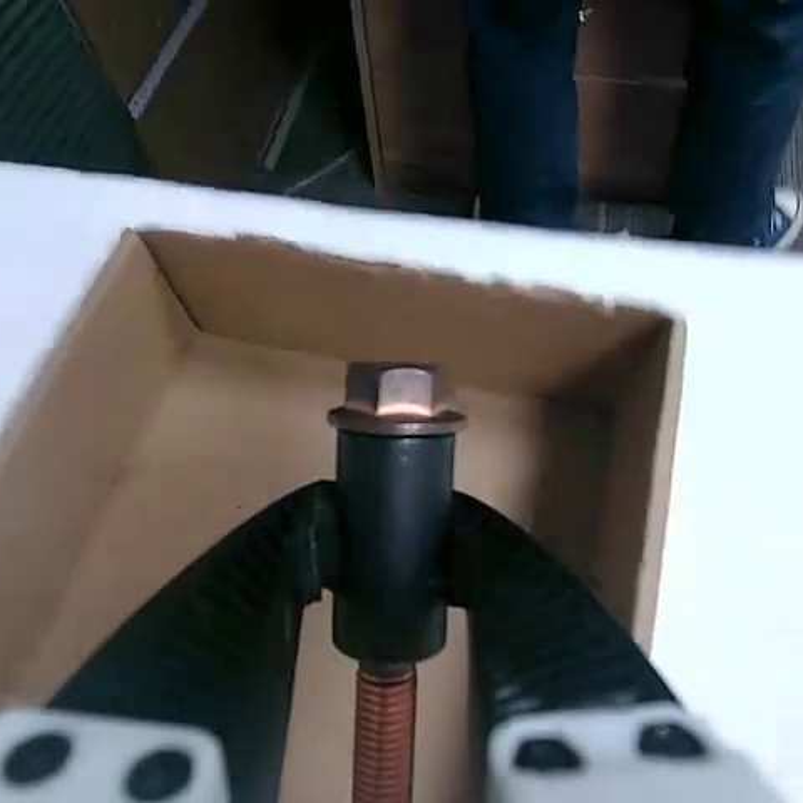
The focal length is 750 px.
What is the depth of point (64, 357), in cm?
19.7
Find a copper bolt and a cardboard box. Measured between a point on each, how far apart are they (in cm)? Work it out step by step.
Copper bolt: pixel (385, 735), depth ≈ 13.5 cm
Cardboard box: pixel (173, 410), depth ≈ 24.3 cm
Offset in the image plane ≈ 9.2 cm
Depth offset = 24.3 - 13.5 = 10.8 cm
Total distance = √(offset in the image plane² + depth offset²) = √(9.2² + 10.8²) = 14.2 cm
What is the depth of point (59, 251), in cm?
28.5
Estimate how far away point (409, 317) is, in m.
0.213
